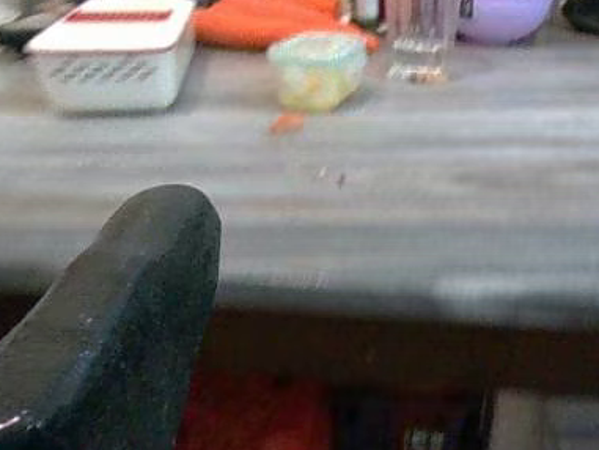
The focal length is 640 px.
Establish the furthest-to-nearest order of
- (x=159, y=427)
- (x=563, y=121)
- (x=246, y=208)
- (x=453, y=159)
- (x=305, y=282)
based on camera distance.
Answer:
(x=563, y=121)
(x=453, y=159)
(x=246, y=208)
(x=305, y=282)
(x=159, y=427)

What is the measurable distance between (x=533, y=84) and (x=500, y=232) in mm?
287

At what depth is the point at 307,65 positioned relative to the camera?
1.573 feet

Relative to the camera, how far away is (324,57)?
48.7 centimetres

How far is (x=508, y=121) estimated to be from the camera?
0.475m

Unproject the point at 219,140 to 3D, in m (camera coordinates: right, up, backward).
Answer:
(-0.054, 0.059, -0.452)

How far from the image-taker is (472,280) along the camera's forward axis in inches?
11.54

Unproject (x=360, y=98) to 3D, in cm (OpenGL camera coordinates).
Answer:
(5.1, 10.5, -52.7)

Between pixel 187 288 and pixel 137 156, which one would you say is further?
pixel 137 156

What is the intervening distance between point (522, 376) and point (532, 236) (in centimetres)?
7.1

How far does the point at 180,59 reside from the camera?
51.9cm

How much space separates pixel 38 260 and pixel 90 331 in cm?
27.9

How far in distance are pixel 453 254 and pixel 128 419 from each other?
0.258 meters

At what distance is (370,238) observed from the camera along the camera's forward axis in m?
0.329

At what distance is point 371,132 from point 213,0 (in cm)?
40.5

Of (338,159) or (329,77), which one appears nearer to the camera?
(338,159)

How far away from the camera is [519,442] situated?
917 mm

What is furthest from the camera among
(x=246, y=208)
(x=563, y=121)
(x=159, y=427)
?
(x=563, y=121)

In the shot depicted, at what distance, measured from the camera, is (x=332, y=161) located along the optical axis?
0.416 meters

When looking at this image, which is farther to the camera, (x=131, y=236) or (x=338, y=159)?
(x=338, y=159)

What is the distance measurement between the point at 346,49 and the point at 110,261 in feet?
1.486

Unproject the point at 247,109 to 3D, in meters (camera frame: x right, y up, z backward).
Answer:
(-0.040, 0.091, -0.508)

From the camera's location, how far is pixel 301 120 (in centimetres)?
48.4
